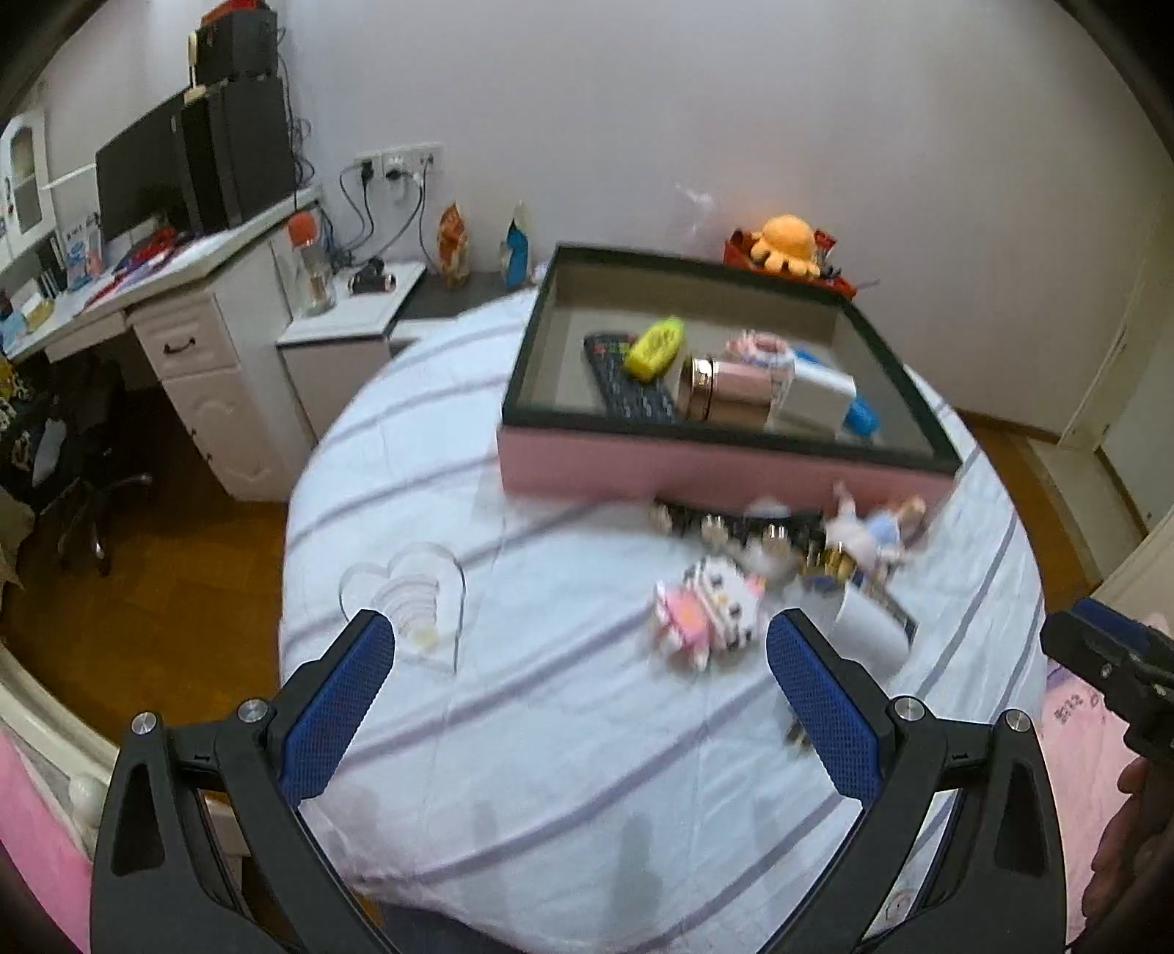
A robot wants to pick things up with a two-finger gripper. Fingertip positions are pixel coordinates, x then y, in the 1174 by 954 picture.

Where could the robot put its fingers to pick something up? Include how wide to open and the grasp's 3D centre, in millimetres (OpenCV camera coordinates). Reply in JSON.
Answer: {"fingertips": [[639, 576], [763, 658]], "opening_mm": 71, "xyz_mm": [58, 62, 197]}

